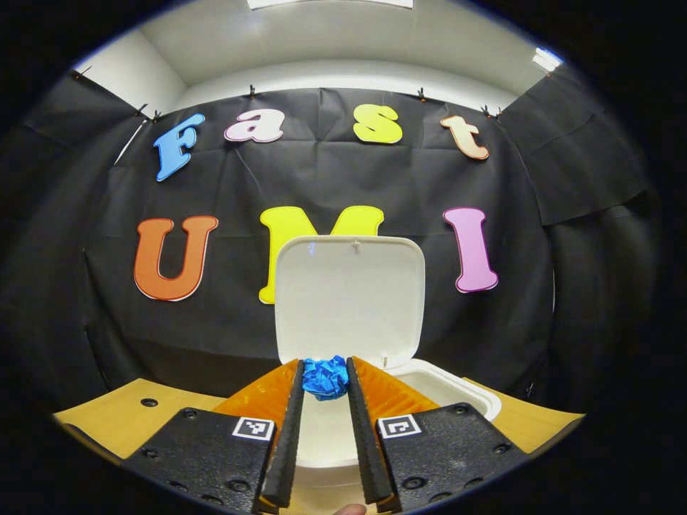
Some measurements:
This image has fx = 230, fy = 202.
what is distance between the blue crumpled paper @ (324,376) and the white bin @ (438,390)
approx. 6.9 inches
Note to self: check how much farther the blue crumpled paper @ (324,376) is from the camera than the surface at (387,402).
approx. 1.4 inches
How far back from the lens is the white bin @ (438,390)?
approx. 8.0 inches
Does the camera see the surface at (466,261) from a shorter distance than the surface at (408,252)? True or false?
false
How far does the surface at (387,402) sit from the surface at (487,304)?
approx. 27.0 inches
